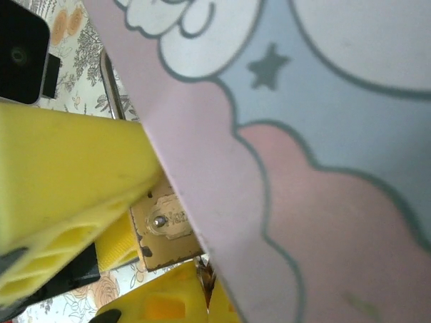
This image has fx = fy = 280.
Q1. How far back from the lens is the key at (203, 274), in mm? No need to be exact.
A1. ~81 mm

